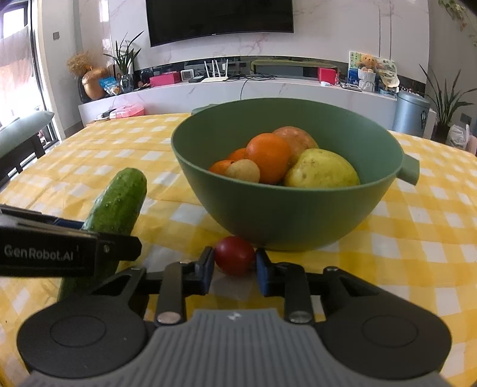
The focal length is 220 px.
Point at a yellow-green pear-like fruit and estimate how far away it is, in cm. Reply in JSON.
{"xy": [321, 169], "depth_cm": 15.6}
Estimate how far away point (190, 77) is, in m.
1.717
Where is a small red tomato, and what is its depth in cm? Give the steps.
Pixel: (234, 254)
Edge pixels: (234, 236), (234, 276)
Apparent size = 276 - 236 = 40 px
True size ≈ 2.7 cm
Depth = focal length · true size / apparent size = 220 · 2.7 / 40 = 14.8 cm
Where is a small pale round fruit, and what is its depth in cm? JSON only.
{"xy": [242, 170], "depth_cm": 16.3}
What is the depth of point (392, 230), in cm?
17.7
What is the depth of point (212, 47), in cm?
153.3
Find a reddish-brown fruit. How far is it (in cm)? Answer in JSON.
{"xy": [298, 138], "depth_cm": 20.9}
